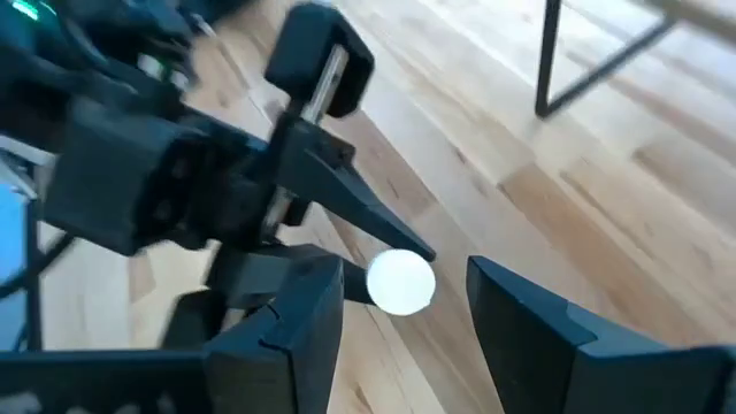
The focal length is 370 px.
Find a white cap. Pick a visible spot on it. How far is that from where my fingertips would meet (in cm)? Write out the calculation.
Where the fingertips would meet: at (412, 271), depth ~ 10.9 cm
White cap: at (399, 277), depth ~ 14.3 cm
Forward = object depth - fingertip depth = 14.3 - 10.9 = 3.4 cm
Right of the fingertips ~ -0.1 cm
Down from the fingertips ~ 0.8 cm
Straight-line distance = sqrt(forward**2 + right**2 + down**2) = sqrt(3.4**2 + (-0.1)**2 + 0.8**2) = 3.5 cm
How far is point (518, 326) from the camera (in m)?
0.076
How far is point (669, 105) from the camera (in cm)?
28.9
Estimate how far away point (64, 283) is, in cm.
39.6
